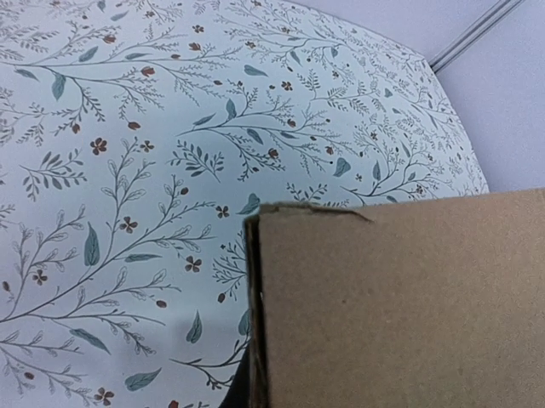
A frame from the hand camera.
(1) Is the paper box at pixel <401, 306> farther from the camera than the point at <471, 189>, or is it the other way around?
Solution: The point at <471, 189>
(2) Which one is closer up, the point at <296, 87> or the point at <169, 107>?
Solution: The point at <169, 107>
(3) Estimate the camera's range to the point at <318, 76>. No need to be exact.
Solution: 0.39 metres
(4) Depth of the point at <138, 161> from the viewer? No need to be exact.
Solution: 0.24 metres
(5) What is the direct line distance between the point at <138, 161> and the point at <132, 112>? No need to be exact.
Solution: 0.06 metres
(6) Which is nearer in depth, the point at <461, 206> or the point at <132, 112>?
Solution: The point at <461, 206>
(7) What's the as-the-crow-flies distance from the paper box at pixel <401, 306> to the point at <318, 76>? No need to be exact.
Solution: 0.39 metres
